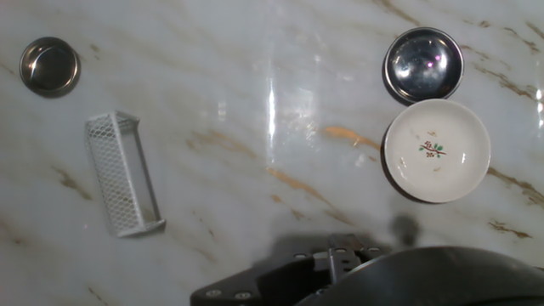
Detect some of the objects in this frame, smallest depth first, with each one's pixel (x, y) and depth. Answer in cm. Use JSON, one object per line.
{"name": "white mesh metal basket", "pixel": [114, 148], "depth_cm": 34.6}
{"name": "white ceramic bowl", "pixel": [436, 150], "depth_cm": 39.1}
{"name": "shiny metal bowl", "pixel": [422, 63], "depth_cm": 39.6}
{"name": "shiny metal bowl", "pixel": [49, 67], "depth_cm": 40.4}

